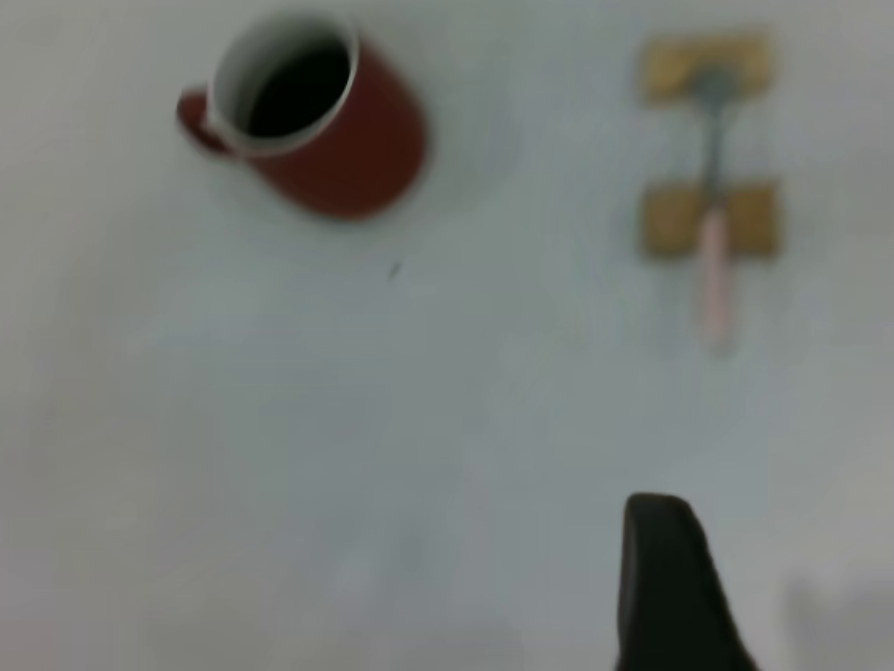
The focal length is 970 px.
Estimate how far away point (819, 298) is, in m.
0.436
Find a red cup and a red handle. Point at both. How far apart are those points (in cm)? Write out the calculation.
Red cup: at (343, 160), depth: about 47.1 cm
Red handle: at (192, 109), depth: about 53.6 cm
Offset across the image: about 9.8 cm
Depth offset = 53.6 - 47.1 = 6.5 cm
Straight-line distance = sqrt(offset across the image^2 + depth offset^2) = sqrt(9.8^2 + 6.5^2) = 11.8 cm
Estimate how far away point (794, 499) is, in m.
0.409
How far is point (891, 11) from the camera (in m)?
0.474
